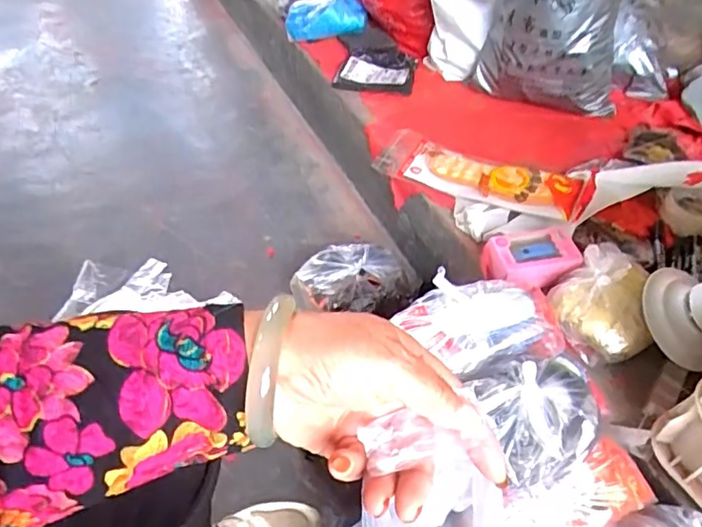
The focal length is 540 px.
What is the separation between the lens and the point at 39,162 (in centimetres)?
126.3

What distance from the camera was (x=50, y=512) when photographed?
25.6 cm

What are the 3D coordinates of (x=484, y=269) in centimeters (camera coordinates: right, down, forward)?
(17.8, 0.8, 72.3)

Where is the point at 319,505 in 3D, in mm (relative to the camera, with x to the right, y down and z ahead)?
(-41, 318, 715)

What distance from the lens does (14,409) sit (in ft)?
0.78

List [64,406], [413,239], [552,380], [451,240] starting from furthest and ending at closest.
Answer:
1. [413,239]
2. [451,240]
3. [552,380]
4. [64,406]

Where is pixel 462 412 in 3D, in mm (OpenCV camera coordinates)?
(56, 74, 270)

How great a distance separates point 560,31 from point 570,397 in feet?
2.00

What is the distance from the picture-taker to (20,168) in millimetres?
1242

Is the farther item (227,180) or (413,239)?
(227,180)

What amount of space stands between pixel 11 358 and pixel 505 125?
902 mm

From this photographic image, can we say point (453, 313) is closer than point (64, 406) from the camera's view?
No

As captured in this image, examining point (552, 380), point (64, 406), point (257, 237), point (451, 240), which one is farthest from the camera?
point (257, 237)

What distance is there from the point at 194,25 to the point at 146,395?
5.445ft

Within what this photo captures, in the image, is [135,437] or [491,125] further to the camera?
[491,125]

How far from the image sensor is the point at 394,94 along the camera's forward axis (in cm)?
102.2

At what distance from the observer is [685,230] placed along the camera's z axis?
780mm

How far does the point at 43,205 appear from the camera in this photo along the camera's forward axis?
1.12 m

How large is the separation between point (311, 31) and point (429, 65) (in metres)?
0.26

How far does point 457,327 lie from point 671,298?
27.9 cm

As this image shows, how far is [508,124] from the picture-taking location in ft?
3.22

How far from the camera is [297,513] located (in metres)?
0.68

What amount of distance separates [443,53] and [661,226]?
506mm
